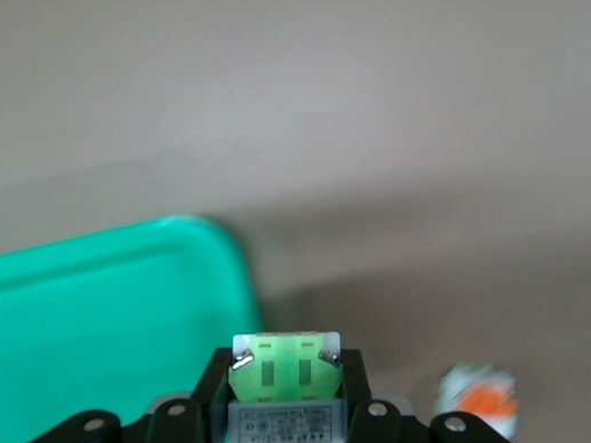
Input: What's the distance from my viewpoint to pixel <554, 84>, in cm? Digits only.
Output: 26.0
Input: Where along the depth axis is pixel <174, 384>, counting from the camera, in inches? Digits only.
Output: 10.8
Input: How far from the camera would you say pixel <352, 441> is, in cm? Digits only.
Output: 10.0
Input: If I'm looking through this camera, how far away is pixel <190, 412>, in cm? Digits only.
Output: 11.7
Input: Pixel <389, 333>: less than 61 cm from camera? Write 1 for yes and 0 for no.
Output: 1
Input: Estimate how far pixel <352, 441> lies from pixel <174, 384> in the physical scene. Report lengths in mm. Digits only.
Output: 200
